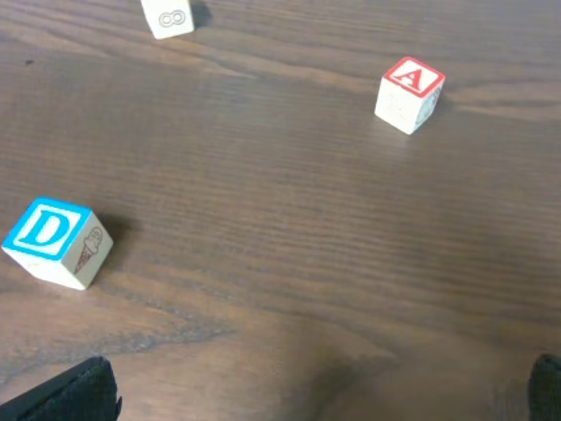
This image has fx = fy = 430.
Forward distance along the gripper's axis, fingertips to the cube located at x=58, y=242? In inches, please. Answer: Still 3.9 in.
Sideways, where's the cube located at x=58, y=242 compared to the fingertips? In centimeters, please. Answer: My estimate is 11.6 cm to the left.
